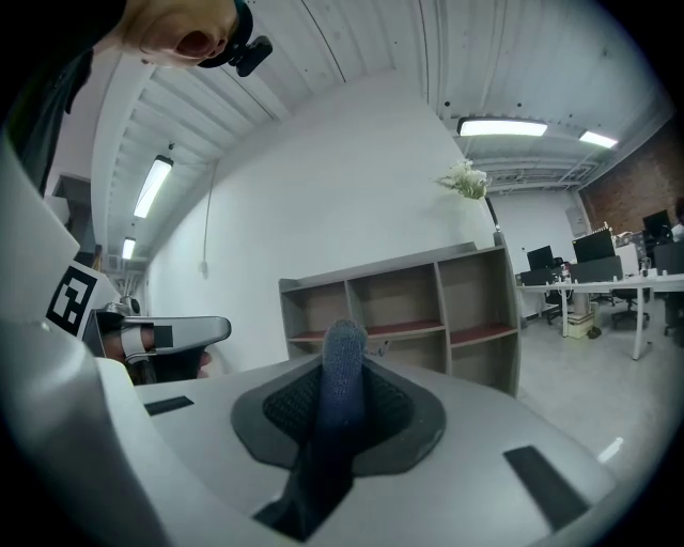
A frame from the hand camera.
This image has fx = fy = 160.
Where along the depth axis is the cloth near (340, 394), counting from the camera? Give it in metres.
I'd estimate 0.079m.
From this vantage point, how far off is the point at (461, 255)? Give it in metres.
Depth: 0.444m.
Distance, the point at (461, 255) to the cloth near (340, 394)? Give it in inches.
Close to 21.2in.
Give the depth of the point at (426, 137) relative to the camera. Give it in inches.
About 24.8in.
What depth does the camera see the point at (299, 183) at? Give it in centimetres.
It's about 85.4cm away.
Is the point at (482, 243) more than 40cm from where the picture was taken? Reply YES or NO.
YES
